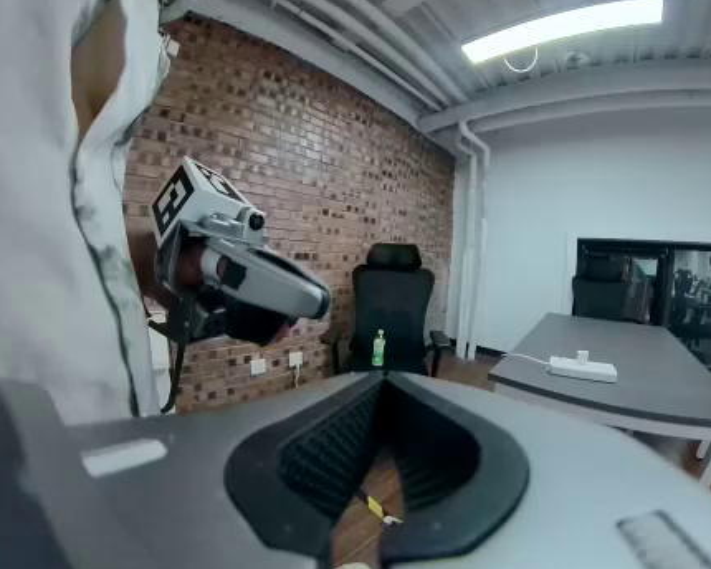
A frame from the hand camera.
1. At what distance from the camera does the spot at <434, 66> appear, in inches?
Approx. 52.2 inches.
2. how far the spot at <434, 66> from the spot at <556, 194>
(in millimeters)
Approx. 1538 millimeters.
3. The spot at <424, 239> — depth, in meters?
Approx. 2.250 meters.
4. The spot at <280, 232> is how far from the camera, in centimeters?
Approx. 135.8 centimeters.
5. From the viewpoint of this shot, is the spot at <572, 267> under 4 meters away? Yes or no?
Yes.
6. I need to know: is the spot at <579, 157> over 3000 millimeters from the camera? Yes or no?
No.
